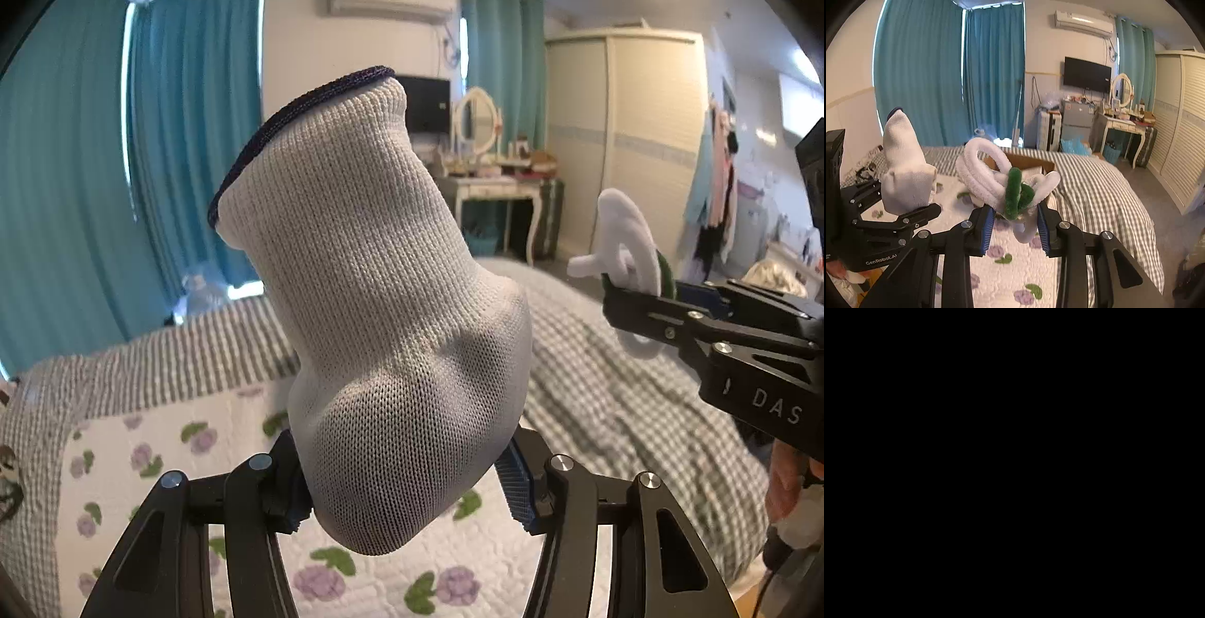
Input: Tell me whether the grey gingham cover at (1098, 189) is closer to the camera than the floral quilt at (1015, 272).
Output: no
Input: What's the depth of the small fridge at (1077, 118) in this frame?
Output: ~5.4 feet
Input: Let me know the depth of the white dressing table at (1122, 125).
Output: ~4.9 feet
